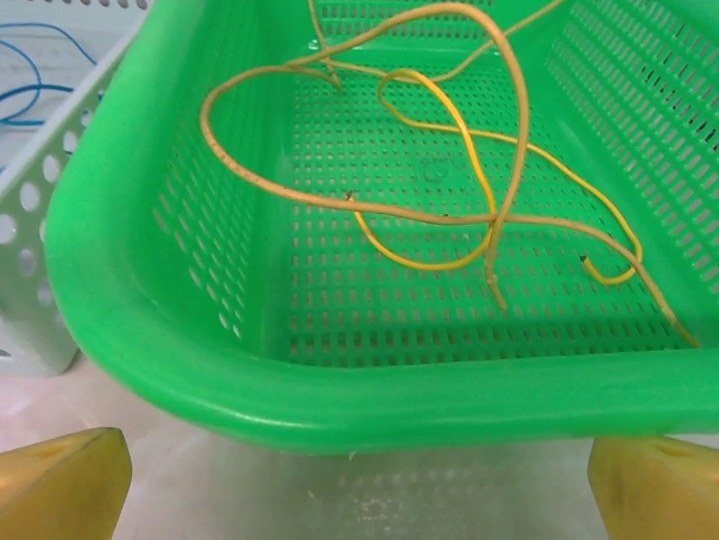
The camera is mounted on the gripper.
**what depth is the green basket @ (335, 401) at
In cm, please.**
8 centimetres

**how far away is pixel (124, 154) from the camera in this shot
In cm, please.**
12 centimetres

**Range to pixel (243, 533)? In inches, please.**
6 inches

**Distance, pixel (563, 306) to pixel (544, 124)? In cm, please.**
15 centimetres

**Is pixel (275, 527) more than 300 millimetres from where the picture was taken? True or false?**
False

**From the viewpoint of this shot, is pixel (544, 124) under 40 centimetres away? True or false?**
True

